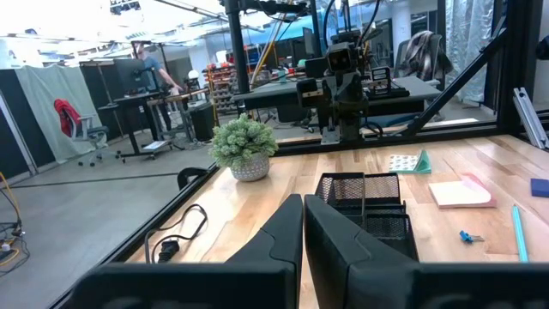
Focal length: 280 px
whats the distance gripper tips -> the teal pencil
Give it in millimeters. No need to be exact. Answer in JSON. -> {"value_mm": 379}
